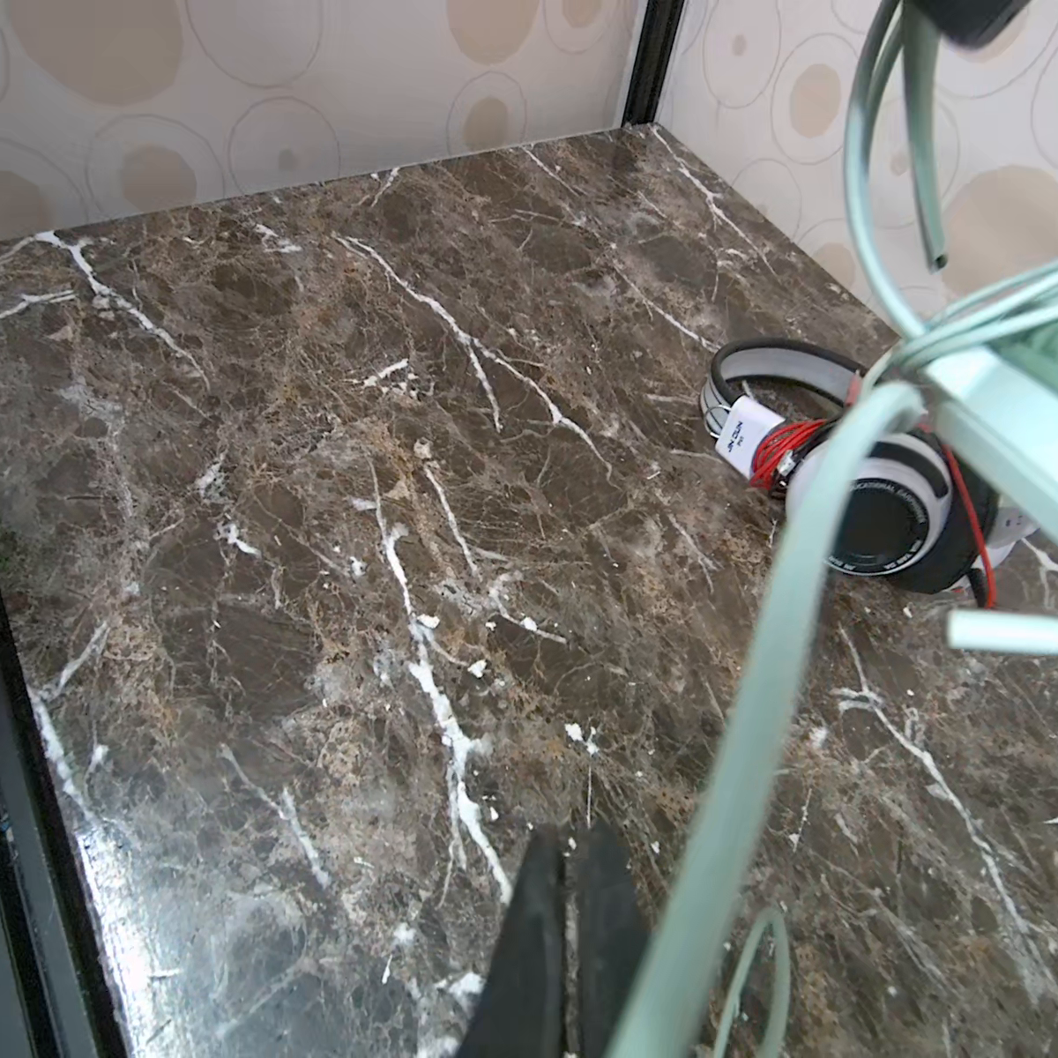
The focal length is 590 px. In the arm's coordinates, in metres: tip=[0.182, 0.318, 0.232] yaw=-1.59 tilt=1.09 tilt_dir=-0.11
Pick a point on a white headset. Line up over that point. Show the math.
White headset: pixel (882, 512)
Spot straight below the gripper: (483, 929)
Offset right in the image ~ 0.221 m
Offset up in the image ~ 0.197 m
Image right, in the arm's axes = (cos(yaw), sin(yaw)) = (cos(-1.59), sin(-1.59)) = (-0.019, -1.000)
Image up, in the arm's axes = (-sin(yaw), cos(yaw)) = (1.000, -0.019)
Move = offset right * image right + offset up * image up = 0.221 * (-0.019, -1.000) + 0.197 * (1.000, -0.019) = (0.193, -0.225) m
Target = tip + move = (0.182, 0.318) + (0.193, -0.225) = (0.375, 0.093) m
Length of the move = sqrt(0.193**2 + (-0.225)**2) = 0.296 m
Already lined up (within 0.02 m)? 0.296 >= 0.02, so no
